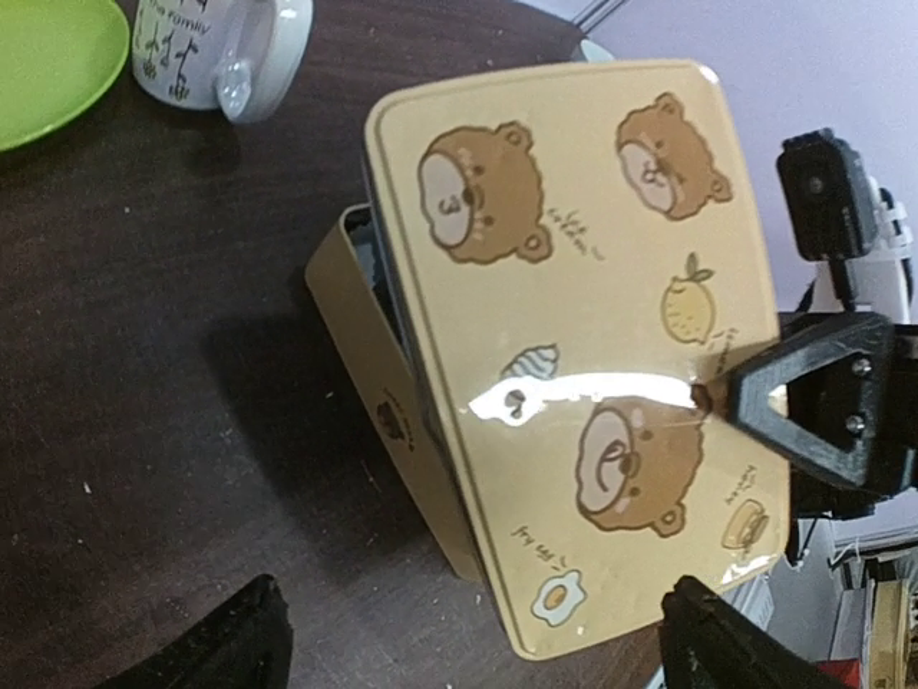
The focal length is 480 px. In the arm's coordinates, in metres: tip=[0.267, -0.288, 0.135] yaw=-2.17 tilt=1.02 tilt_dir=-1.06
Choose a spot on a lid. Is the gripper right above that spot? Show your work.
Lid: pixel (578, 261)
Going straight down, the gripper lands at: (304, 581)
Offset right in the image ≈ 0.022 m
Offset up in the image ≈ 0.088 m
Image right, in the arm's axes = (cos(yaw), sin(yaw)) = (cos(-2.17), sin(-2.17)) = (-0.564, -0.826)
Image up, in the arm's axes = (-sin(yaw), cos(yaw)) = (0.826, -0.564)
Move = offset right × image right + offset up × image up = 0.022 × (-0.564, -0.826) + 0.088 × (0.826, -0.564) = (0.060, -0.068) m
Goal = tip + move = (0.267, -0.288) + (0.060, -0.068) = (0.327, -0.356) m
Distance to move = √(0.060² + (-0.068)²) = 0.091 m
Lined up (within 0.02 m)? 0.091 ≥ 0.02, so no
